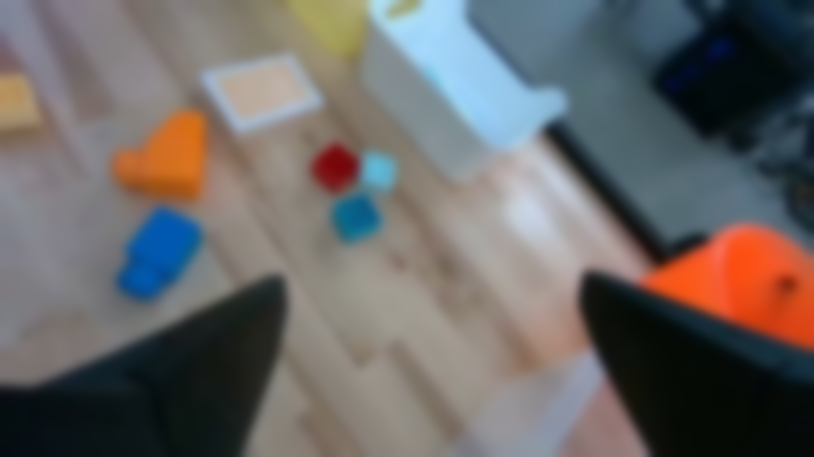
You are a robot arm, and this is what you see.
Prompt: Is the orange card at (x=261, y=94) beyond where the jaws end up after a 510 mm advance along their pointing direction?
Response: no

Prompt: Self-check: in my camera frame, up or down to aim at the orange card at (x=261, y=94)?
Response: up

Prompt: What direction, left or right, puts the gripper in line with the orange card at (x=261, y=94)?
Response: left

